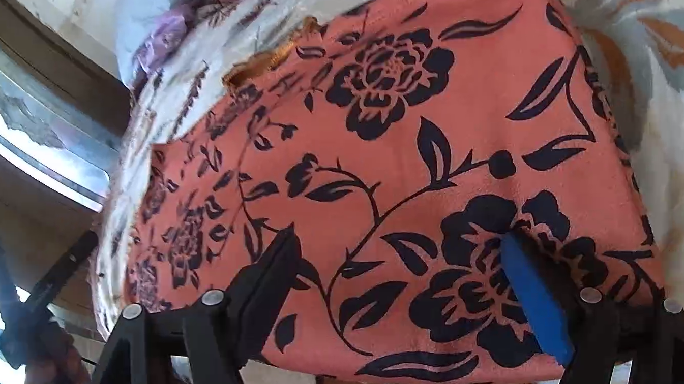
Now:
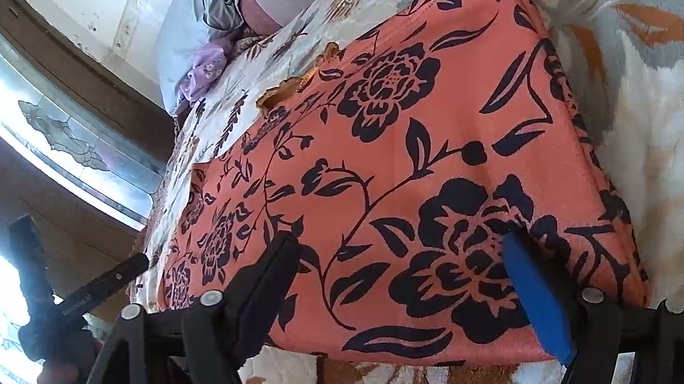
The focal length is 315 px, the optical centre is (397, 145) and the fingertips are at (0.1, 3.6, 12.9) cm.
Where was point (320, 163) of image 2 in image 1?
[308, 159]
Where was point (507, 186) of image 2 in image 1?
[538, 202]
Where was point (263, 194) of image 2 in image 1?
[237, 189]
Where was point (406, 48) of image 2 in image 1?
[407, 33]
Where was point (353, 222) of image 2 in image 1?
[360, 234]
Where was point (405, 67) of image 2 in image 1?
[408, 55]
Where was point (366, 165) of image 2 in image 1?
[368, 168]
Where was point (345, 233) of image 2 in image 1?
[350, 247]
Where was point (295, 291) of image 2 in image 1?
[292, 311]
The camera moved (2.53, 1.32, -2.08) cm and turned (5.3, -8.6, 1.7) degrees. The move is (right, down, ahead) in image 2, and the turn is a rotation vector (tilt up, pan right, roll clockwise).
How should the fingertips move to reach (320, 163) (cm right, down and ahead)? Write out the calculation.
In image 1: (308, 159)
Lens distortion: small
Without the rotation = (308, 159) rotated by (-5.3, 8.6, -1.7) degrees = (358, 189)
Shift in x = 358 − 320 = 38 px
Pixels from centre = 358 − 397 = -39 px
Depth = (focal length × move right − pixels from centre × move ahead) ÷ shift = (315 × 2.53 − (-39) × (-2.08)) ÷ 38 = (796.95 − 81.12) ÷ 38 = 715.83 ÷ 38 = 18.8 cm
Right of the camera = (x − centre x) × depth ÷ focal length = (320 − 397) × 18.8 ÷ 315 = -4.6 cm
Down from the camera = (y − centre y) × depth ÷ focal length = (163 − 145) × 18.8 ÷ 315 = 1.1 cm
From the fingertips = (right, down, depth) − fingertips = (-4.6, 1.1, 18.8) − (0.1, 3.6, 12.9) = (-4.7, -2.5, 5.9) cm
Between the fingers? no
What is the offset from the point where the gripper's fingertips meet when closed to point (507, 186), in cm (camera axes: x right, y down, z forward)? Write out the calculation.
In image 1: (538, 202)
Lens distortion: too large to triangulate
Depth by eye ≈ 10.6 cm
Right of the camera ≈ 3.9 cm
Down from the camera ≈ 1.5 cm
From the fingertips = (right, down, depth) − fingertips = (3.9, 1.5, 10.6) − (0.1, 3.6, 12.9) = (3.8, -2.1, -2.3) cm
Between the fingers? no
